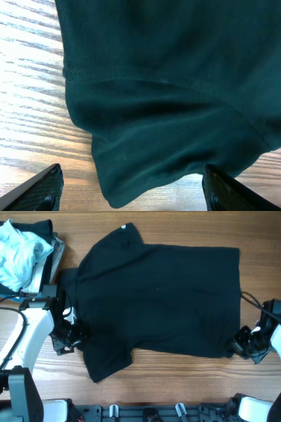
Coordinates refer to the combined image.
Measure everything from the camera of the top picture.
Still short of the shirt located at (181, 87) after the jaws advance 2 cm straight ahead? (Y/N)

Y

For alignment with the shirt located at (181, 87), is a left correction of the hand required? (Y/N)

N

